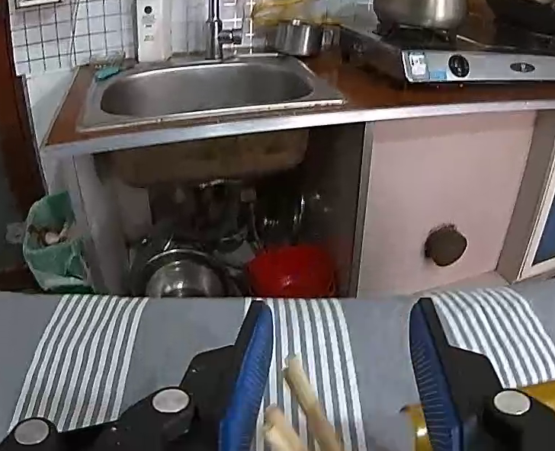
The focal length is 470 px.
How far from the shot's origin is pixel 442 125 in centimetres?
99.4

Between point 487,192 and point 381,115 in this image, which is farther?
point 487,192

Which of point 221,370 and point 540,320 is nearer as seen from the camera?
point 221,370

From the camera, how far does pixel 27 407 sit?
0.307 metres

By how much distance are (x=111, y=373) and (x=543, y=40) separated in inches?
52.01

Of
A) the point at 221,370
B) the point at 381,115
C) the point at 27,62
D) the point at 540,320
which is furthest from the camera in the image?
the point at 27,62

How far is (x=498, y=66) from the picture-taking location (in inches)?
38.74

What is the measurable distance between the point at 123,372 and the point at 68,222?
1051 millimetres

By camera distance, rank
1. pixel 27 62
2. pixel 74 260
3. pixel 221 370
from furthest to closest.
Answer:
pixel 27 62
pixel 74 260
pixel 221 370

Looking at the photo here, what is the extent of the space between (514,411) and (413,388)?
28.8 cm

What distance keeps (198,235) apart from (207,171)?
45.7cm

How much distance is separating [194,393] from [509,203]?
53.14 inches

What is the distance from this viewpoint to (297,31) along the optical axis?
1.207 meters

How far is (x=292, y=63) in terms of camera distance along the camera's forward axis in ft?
3.748

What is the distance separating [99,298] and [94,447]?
37.6cm

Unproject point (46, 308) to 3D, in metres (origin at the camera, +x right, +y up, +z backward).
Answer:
(-0.216, -0.079, -0.398)

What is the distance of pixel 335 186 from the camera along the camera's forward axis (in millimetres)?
1098

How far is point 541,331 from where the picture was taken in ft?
1.217

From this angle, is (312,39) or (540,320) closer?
(540,320)

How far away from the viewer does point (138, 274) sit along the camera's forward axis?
1.164 metres

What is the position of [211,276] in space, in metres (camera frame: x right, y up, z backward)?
(-0.168, -0.128, -1.181)

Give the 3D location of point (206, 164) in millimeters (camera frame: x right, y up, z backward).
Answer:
(-142, 121, -931)

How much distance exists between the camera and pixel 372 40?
1.039 meters
